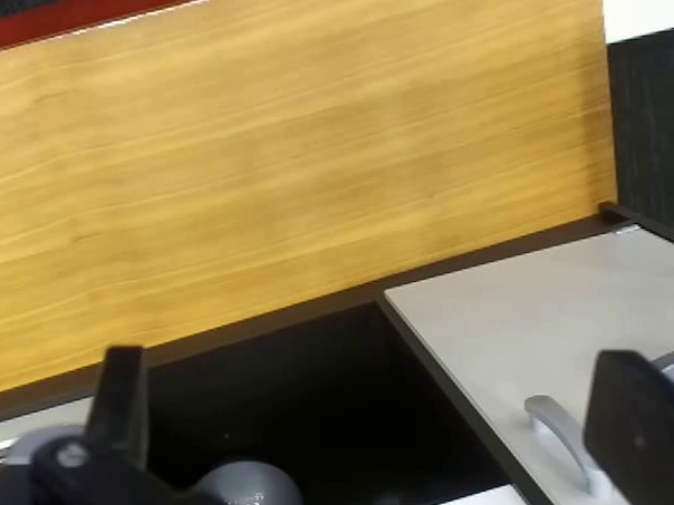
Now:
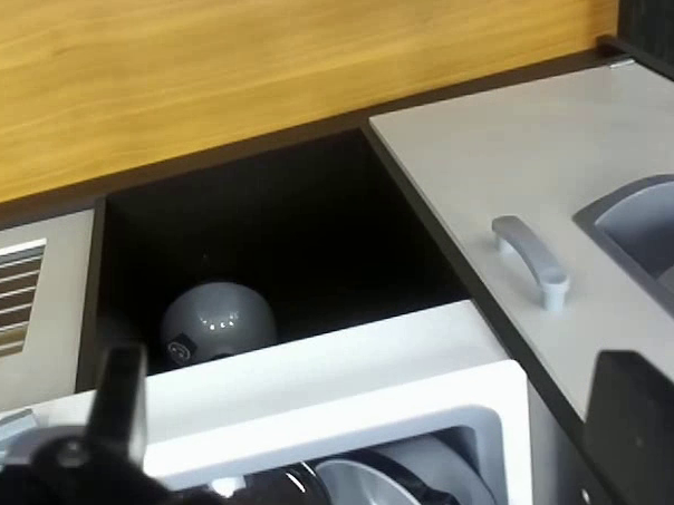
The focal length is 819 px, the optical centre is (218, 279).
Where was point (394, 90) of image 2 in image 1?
[405, 262]
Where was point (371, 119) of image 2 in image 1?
[385, 292]
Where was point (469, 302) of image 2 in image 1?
[510, 488]
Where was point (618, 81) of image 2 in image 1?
[627, 248]
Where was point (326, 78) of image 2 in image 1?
[338, 253]
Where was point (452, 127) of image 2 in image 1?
[468, 298]
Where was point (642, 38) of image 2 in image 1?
[638, 198]
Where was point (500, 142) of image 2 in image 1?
[518, 313]
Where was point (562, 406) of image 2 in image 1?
out of view
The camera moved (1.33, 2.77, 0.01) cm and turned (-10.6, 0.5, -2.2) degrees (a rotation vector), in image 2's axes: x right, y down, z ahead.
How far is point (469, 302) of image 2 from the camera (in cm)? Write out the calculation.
Same point in image 1: (510, 488)
Lens distortion: small
Without the rotation = (510, 488) rotated by (10.6, -0.5, 2.2) degrees = (488, 342)
Shift in y = 342 - 302 = 40 px
Pixels from centre = 342 - 279 = 63 px
Depth = (focal length × move down - pixels from centre × move ahead) / shift = (819 × 2.77 - 63 × 0.01) / 40 = (2268.63 - 0.63) / 40 = 2268 / 40 = 56.7 cm
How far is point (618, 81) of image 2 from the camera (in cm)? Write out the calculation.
Same point in image 1: (627, 248)
Lens distortion: small
Without the rotation = (627, 248) rotated by (10.6, -0.5, 2.2) degrees = (631, 110)
Shift in y = 110 - 81 = 29 px
Pixels from centre = 110 - 279 = -169 px
Depth = (focal length × move down - pixels from centre × move ahead) / shift = (819 × 2.77 - (-169) × 0.01) / 29 = (2268.63 - (-1.69)) / 29 = 2270.32 / 29 = 78.3 cm
